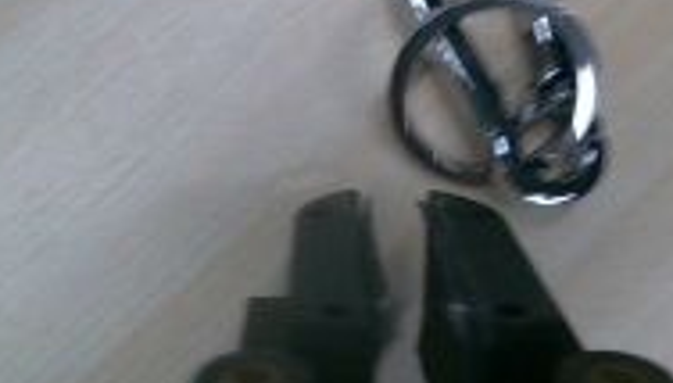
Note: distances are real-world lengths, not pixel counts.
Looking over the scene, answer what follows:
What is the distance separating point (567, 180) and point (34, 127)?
82 millimetres

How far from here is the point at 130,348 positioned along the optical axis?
0.371ft

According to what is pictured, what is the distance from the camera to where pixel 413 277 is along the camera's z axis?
0.332 ft

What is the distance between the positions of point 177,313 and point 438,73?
0.055 m

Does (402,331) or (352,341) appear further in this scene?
(402,331)

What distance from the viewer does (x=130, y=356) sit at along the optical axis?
113mm

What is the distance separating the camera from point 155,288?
4.50 inches

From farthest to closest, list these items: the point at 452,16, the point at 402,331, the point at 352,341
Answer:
1. the point at 452,16
2. the point at 402,331
3. the point at 352,341

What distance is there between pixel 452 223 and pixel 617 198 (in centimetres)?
4.7

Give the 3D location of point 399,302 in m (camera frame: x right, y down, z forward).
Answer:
(0.008, 0.014, 0.100)

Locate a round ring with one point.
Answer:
[492,55]

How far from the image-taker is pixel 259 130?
4.64 inches

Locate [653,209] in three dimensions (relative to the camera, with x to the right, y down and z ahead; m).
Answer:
(0.052, 0.003, 0.128)

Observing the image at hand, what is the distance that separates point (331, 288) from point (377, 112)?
4.8cm

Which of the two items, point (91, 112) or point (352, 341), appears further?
point (91, 112)

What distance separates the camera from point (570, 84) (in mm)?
124

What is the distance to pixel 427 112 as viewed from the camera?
122mm

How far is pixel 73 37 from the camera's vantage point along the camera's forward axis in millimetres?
114
